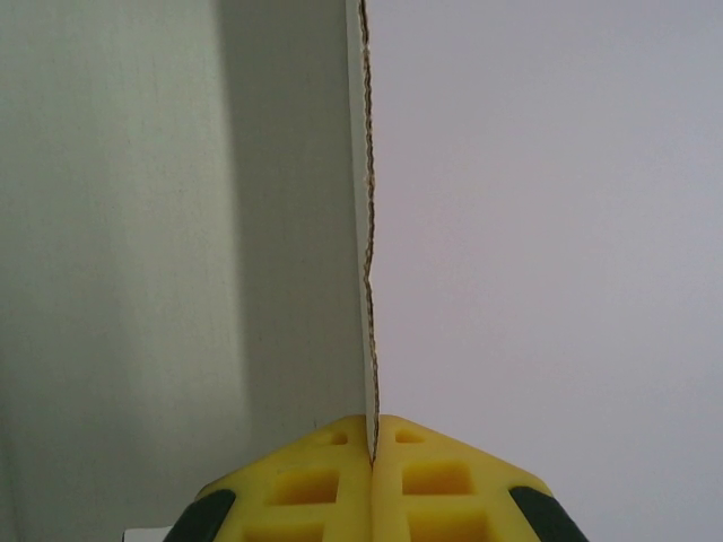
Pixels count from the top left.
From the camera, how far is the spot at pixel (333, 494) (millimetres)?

~68 millimetres

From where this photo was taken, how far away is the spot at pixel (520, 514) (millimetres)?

~57 millimetres

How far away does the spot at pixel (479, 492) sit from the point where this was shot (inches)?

~2.5 inches

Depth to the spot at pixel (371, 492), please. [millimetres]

~62 millimetres

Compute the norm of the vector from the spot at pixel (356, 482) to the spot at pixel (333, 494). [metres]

~0.005 metres

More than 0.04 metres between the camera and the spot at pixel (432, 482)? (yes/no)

yes

